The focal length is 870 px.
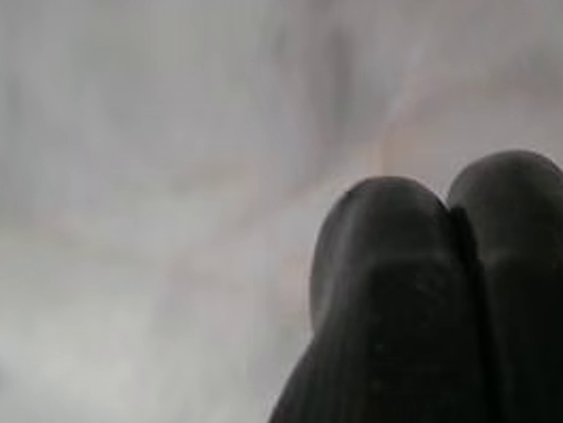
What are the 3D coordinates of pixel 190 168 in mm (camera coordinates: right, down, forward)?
(-71, -34, 701)

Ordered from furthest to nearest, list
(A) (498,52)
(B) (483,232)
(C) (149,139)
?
1. (C) (149,139)
2. (A) (498,52)
3. (B) (483,232)

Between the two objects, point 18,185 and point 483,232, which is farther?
point 18,185

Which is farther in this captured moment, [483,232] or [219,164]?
[219,164]

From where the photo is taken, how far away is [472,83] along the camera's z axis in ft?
2.09

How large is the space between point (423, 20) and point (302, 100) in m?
0.11

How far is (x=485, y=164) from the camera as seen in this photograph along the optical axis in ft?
0.31

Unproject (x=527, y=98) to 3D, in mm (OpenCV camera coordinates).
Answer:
(186, -85, 628)

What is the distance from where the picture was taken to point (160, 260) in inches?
27.98

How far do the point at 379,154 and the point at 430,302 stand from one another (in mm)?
598

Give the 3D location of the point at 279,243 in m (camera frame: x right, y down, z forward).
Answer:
(0.000, 0.025, 0.685)

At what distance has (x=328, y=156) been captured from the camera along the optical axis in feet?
2.20

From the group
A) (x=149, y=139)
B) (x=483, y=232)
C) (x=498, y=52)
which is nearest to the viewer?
(x=483, y=232)

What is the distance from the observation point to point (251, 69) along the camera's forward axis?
2.243ft

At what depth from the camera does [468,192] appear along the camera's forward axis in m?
0.09

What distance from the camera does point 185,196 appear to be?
0.70 m

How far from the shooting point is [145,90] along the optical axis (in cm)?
70.7

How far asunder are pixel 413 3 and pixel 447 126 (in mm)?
99

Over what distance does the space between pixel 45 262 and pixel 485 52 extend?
396mm

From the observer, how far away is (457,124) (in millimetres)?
643

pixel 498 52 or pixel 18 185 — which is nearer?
pixel 498 52

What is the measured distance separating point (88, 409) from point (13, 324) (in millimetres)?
95

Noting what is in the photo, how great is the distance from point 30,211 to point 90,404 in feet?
0.55
